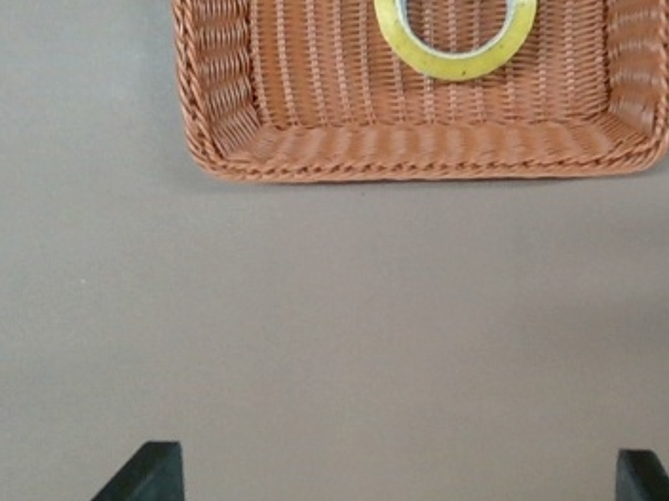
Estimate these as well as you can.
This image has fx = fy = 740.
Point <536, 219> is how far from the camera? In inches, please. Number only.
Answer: 22.1
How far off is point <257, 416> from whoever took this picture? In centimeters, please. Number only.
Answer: 62.8
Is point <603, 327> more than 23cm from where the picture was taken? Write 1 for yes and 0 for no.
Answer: 1
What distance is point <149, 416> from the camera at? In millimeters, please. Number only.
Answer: 642
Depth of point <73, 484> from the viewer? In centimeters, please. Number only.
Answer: 66.3
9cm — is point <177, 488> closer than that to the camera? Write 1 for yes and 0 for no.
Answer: 0
